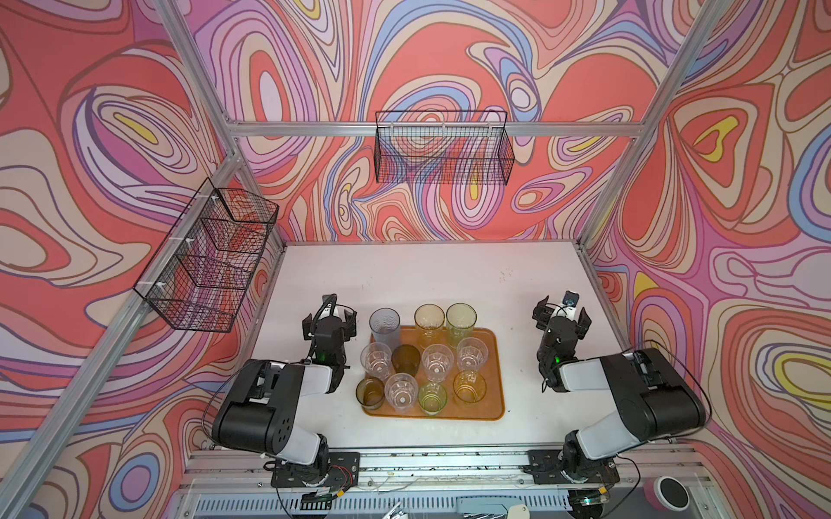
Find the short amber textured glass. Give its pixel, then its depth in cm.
(370, 391), 85.5 cm
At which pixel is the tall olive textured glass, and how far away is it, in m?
(406, 358), 0.853 m
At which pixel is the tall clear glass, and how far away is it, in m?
(438, 361), 0.914 m
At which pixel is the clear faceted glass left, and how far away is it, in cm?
(375, 360), 91.3 cm
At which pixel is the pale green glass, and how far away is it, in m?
(433, 398), 0.855 m
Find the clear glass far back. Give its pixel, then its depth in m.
(472, 353), 0.916 m
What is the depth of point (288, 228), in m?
1.21
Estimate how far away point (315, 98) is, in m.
0.87
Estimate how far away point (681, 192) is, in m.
0.80
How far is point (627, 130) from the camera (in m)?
0.92
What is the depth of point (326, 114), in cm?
90.4
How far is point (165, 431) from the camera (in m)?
0.70
